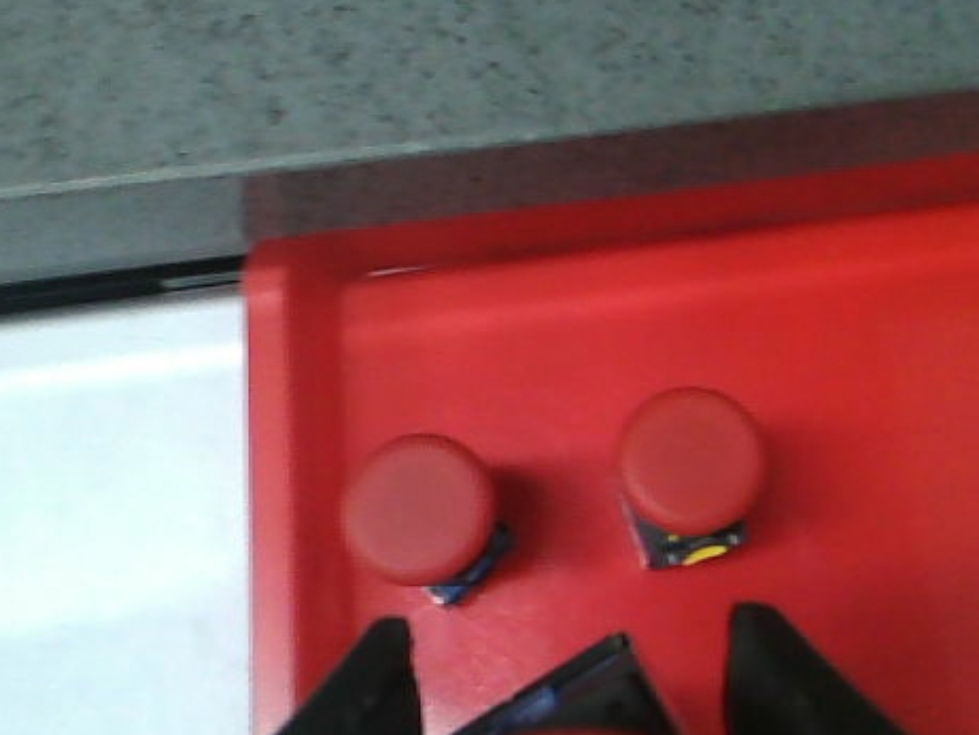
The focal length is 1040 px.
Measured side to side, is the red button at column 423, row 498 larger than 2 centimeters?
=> Yes
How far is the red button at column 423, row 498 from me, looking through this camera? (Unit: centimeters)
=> It's 25.9 centimeters away.
